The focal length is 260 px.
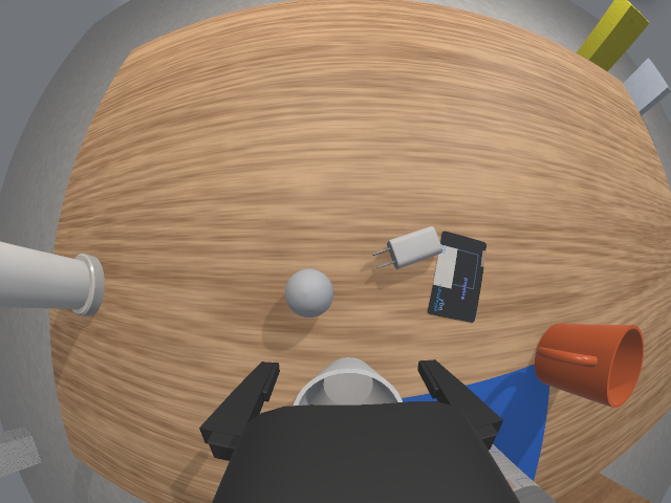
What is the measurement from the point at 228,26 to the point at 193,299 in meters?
0.51

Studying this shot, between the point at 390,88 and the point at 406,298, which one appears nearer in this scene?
the point at 406,298

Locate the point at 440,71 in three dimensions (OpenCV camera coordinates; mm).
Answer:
(153, -262, 295)

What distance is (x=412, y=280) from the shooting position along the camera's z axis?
24.4cm

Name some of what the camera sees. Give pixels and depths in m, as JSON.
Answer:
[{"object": "mug", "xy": [602, 352], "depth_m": 0.126}, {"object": "card", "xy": [457, 278], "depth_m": 0.242}, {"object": "ball", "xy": [308, 292], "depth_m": 0.204}, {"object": "plug", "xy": [412, 247], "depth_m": 0.231}]

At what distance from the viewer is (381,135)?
27.6 centimetres

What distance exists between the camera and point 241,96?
29.9 cm

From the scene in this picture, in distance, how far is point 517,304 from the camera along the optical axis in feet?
0.77

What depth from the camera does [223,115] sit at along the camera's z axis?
0.29 meters

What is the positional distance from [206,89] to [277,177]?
215 millimetres

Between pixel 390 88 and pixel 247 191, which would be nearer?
pixel 247 191

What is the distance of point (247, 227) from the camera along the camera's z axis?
0.26 meters

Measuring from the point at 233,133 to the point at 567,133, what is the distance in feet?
1.66

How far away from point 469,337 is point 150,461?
17.35 inches

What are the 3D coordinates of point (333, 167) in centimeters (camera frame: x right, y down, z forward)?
(-0.2, -9.1, 27.0)

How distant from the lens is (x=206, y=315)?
24.6cm

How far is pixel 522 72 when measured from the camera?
297 millimetres

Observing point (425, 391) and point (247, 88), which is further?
point (247, 88)
